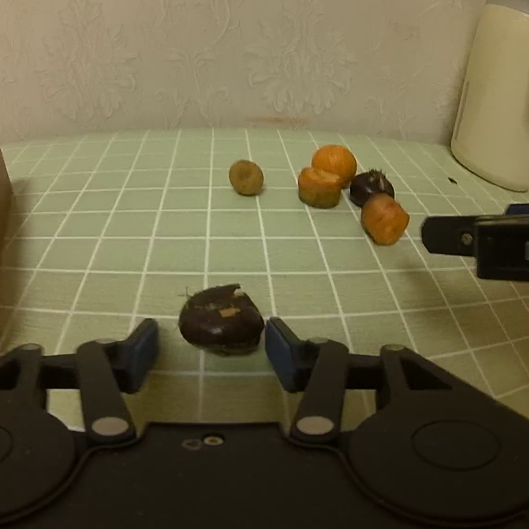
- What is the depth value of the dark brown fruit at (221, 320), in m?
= 0.146
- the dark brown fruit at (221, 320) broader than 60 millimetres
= no
